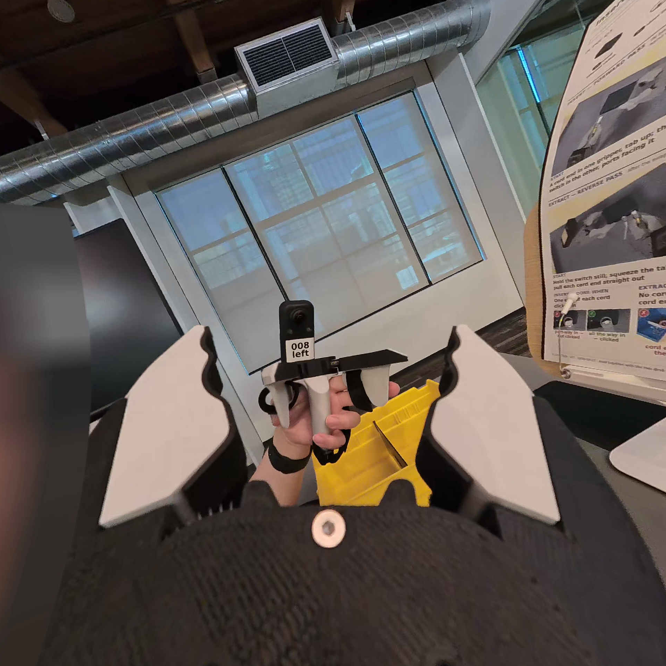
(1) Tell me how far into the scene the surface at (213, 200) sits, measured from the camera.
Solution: 2.85 meters.
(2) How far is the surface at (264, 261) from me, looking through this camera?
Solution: 2.95 meters.
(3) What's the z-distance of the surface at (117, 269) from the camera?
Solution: 1.33 meters.
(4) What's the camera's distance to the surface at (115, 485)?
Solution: 0.06 meters.
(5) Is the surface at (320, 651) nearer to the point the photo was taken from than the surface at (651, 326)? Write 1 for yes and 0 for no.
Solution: 1
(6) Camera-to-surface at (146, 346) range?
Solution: 1.37 meters.
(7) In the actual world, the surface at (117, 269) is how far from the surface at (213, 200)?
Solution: 1.85 meters.
